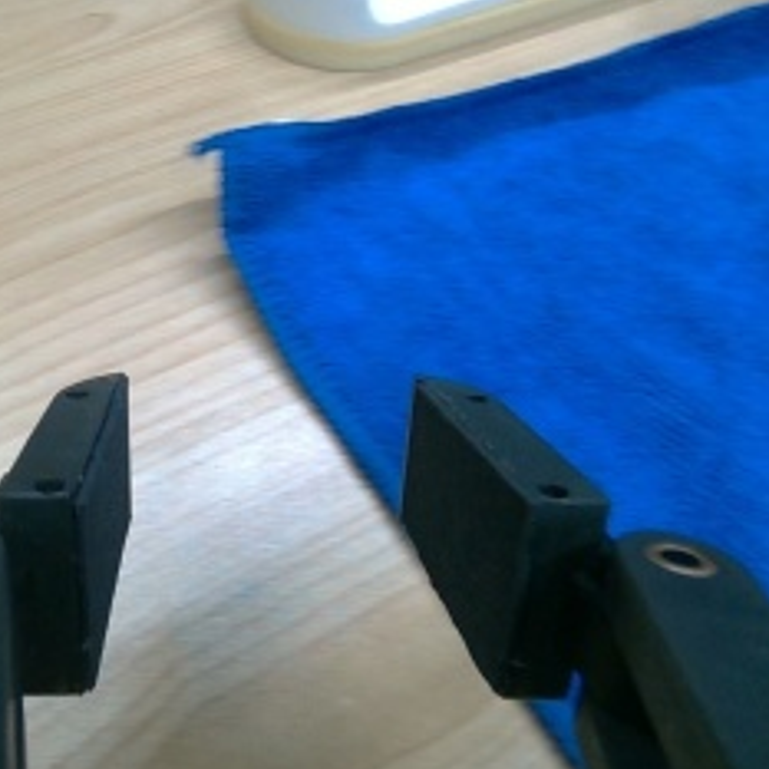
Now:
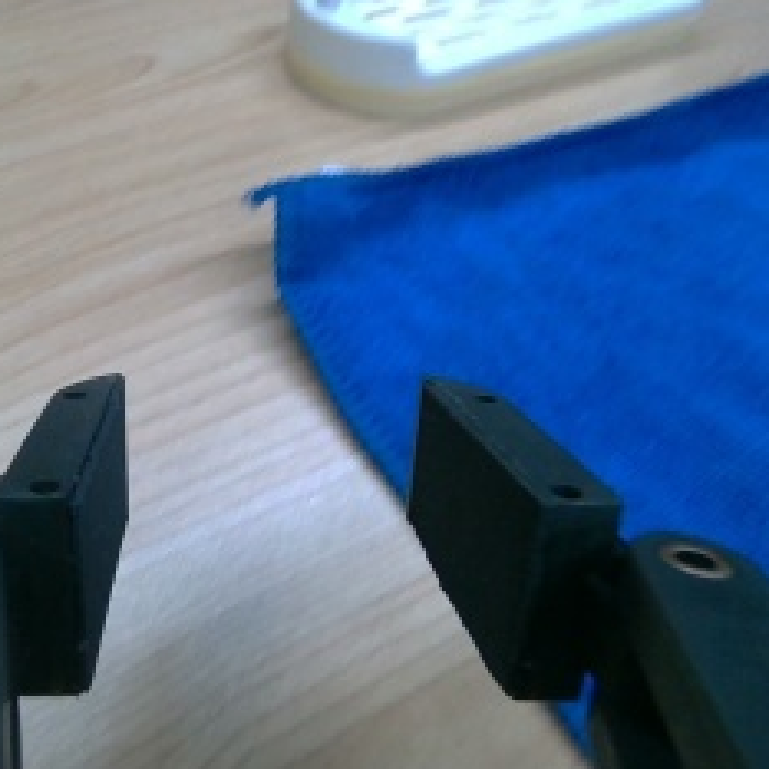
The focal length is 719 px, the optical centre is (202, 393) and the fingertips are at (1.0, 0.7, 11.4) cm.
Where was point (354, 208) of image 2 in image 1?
[303, 159]
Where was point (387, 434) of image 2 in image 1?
[331, 379]
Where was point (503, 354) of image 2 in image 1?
[447, 301]
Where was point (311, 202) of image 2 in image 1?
[258, 153]
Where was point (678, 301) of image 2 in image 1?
[623, 247]
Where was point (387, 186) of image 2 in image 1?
[338, 136]
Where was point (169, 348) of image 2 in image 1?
[119, 302]
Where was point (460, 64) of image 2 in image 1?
[418, 14]
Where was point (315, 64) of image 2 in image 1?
[270, 16]
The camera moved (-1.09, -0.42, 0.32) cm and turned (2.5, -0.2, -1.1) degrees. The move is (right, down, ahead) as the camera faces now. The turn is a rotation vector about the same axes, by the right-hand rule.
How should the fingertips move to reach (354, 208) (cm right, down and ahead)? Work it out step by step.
In image 1: (303, 159)
Lens distortion: small
With the camera's turn undone = (303, 159) rotated by (-2.5, 0.2, 1.1) degrees = (308, 195)
Disparity in x = 308 − 354 = -46 px
Pixels from centre = 308 − 202 = 106 px
Depth = (focal length × move right − pixels from centre × move ahead) ÷ disparity = (719 × (-1.09) − 106 × 0.32) ÷ (-46) = (-783.71 − 33.92) ÷ (-46) = -817.63 ÷ (-46) = 17.8 cm
Right of the camera = (x − centre x) × depth ÷ focal length = (354 − 202) × 17.8 ÷ 719 = 3.8 cm
Down from the camera = (y − centre y) × depth ÷ focal length = (208 − 393) × 17.8 ÷ 719 = -4.6 cm
Offset = (right, down, depth) − fingertips = (3.8, -4.6, 17.8) − (1.0, 0.7, 11.4) = (2.8, -5.3, 6.4) cm
If I closed now, would that point be between the fingertips? no
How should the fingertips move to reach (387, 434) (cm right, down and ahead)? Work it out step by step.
In image 1: (331, 379)
Lens distortion: small
With the camera's turn undone = (331, 379) rotated by (-2.5, 0.2, 1.1) degrees = (334, 413)
Disparity in x = 334 − 387 = -53 px
Pixels from centre = 334 − 202 = 132 px
Depth = (focal length × move right − pixels from centre × move ahead) ÷ disparity = (719 × (-1.09) − 132 × 0.32) ÷ (-53) = (-783.71 − 42.24) ÷ (-53) = -825.95 ÷ (-53) = 15.6 cm
Right of the camera = (x − centre x) × depth ÷ focal length = (387 − 202) × 15.6 ÷ 719 = 4.0 cm
Down from the camera = (y − centre y) × depth ÷ focal length = (434 − 393) × 15.6 ÷ 719 = 0.9 cm
Offset = (right, down, depth) − fingertips = (4.0, 0.9, 15.6) − (1.0, 0.7, 11.4) = (3.0, 0.2, 4.2) cm
If I closed now, would that point be between the fingertips? no
